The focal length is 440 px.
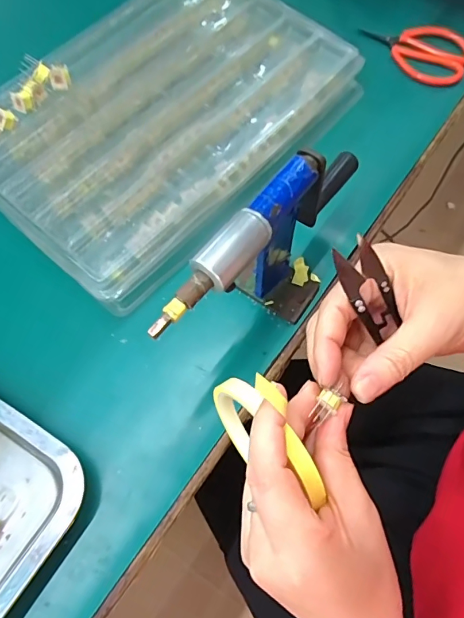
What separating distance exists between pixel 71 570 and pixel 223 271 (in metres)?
0.224

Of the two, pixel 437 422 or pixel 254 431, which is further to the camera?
pixel 437 422

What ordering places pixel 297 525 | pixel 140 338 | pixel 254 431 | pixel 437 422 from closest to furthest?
pixel 297 525
pixel 254 431
pixel 140 338
pixel 437 422

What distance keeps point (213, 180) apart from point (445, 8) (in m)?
0.331

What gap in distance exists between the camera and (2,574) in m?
0.277

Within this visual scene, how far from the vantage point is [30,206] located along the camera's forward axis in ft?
1.172

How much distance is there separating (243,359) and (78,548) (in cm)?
17.5

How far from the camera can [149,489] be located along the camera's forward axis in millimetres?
310

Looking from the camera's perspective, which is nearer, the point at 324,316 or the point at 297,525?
the point at 297,525

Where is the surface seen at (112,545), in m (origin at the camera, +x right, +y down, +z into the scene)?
(-0.082, 0.162, 0.293)

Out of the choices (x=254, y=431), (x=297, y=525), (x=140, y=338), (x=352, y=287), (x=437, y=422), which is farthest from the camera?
(x=437, y=422)

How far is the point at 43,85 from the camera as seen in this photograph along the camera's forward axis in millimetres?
396

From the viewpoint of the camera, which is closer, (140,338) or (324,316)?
(324,316)

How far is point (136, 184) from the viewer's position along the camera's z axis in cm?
38.5

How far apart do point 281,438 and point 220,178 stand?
0.854ft

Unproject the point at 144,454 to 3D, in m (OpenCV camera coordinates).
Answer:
(-0.065, 0.108, 0.321)

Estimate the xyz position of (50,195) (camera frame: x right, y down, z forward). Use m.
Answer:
(-0.148, -0.091, 0.372)

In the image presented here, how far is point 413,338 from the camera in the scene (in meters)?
0.227

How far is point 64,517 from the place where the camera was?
0.913ft

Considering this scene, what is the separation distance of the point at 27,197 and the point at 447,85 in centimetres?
40.9

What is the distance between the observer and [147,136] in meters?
0.413

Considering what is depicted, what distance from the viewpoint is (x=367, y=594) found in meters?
0.186

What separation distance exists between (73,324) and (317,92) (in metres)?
0.306
